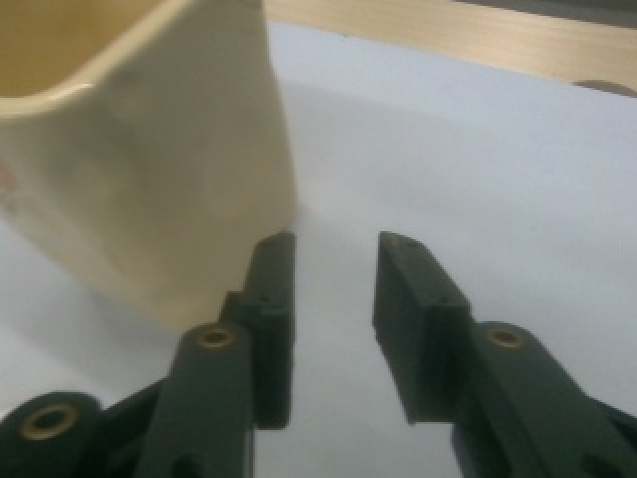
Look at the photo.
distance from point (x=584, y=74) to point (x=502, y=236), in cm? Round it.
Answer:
16 cm
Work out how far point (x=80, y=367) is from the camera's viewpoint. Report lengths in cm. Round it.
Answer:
17 cm
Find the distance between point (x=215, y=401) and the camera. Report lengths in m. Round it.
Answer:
0.06 m
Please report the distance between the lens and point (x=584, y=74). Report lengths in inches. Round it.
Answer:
11 in
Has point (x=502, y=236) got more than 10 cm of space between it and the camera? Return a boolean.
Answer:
True
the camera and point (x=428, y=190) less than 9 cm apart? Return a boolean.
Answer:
False
